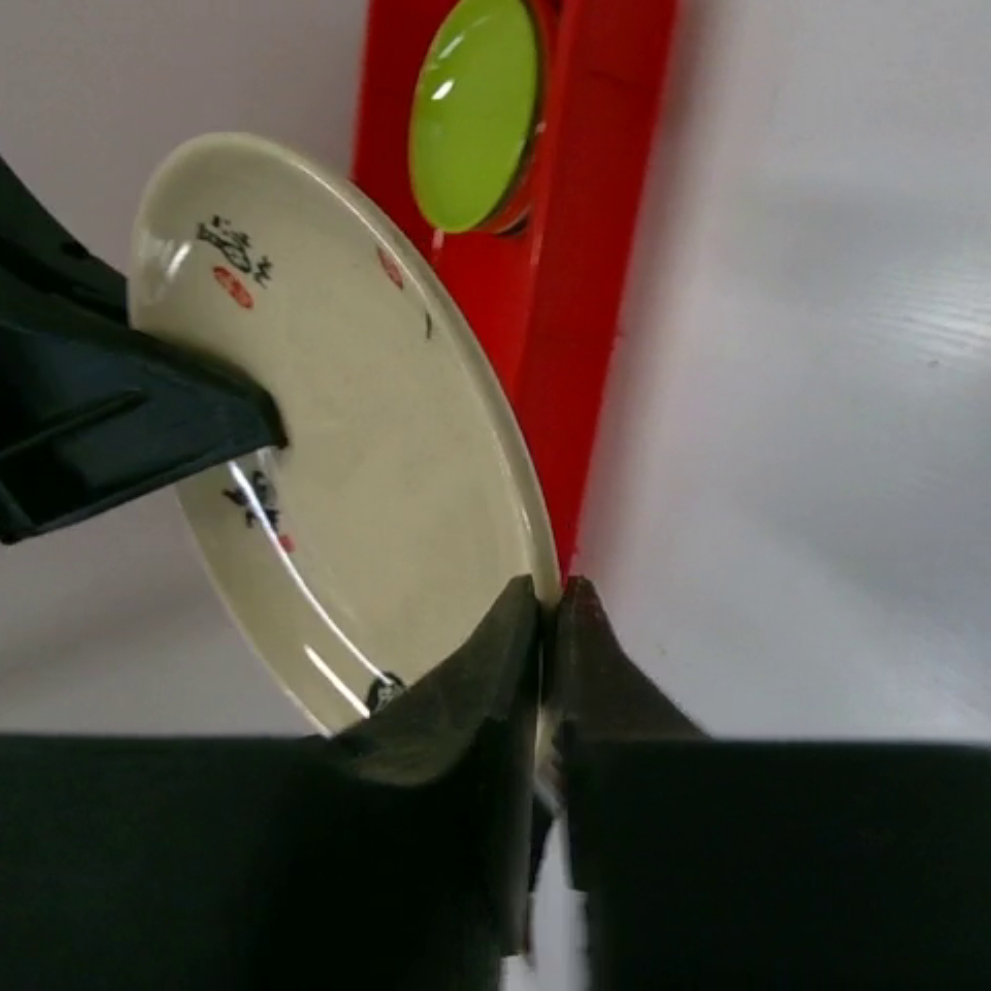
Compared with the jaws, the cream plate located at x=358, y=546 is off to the left.
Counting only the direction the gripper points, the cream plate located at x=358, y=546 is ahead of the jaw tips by four centimetres.
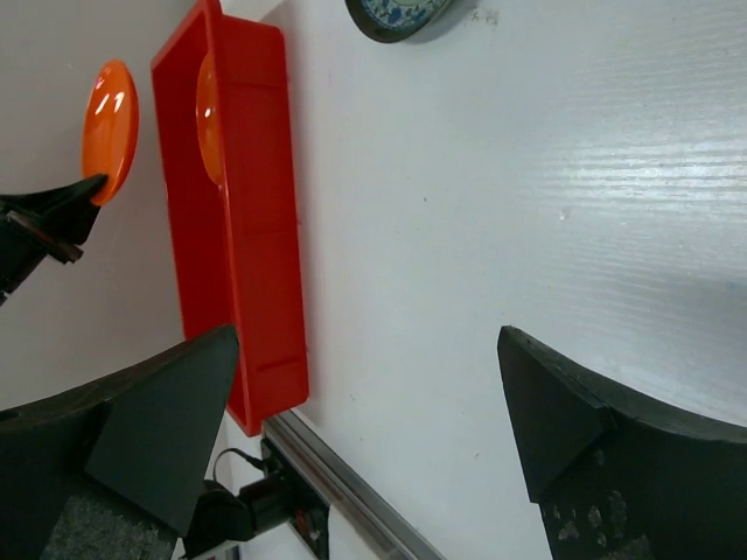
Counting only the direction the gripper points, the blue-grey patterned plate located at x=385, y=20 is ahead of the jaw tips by twenty-five centimetres.
